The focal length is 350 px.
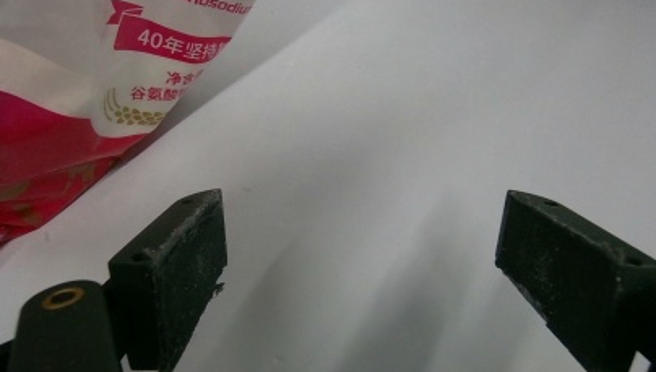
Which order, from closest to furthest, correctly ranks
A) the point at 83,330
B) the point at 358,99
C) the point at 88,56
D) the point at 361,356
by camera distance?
1. the point at 83,330
2. the point at 88,56
3. the point at 361,356
4. the point at 358,99

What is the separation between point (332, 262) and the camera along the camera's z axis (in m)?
0.128

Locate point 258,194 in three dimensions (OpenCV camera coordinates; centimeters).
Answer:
(-2.7, 0.3, 14.1)

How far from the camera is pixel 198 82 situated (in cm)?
17.0

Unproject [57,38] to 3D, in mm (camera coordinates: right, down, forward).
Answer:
(-63, -34, 82)

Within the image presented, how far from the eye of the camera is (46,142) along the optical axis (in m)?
0.097

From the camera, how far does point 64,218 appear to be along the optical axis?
5.13 inches

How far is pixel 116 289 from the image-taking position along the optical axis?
6.3 centimetres

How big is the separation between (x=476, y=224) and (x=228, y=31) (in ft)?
0.384

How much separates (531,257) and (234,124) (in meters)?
0.125

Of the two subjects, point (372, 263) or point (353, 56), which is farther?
point (353, 56)

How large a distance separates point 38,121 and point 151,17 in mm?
42

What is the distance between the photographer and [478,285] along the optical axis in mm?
126

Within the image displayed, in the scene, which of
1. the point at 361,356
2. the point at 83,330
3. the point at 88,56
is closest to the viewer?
the point at 83,330

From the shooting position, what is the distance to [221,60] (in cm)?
17.9

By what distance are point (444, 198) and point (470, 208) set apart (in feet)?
0.036

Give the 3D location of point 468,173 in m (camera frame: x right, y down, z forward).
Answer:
(0.060, -0.006, 0.151)

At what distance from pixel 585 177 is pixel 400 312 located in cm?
10.5

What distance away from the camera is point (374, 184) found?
146 millimetres

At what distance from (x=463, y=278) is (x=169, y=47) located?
5.04 inches

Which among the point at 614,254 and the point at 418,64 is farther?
the point at 418,64

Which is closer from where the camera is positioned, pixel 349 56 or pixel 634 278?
pixel 634 278

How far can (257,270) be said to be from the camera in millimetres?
125
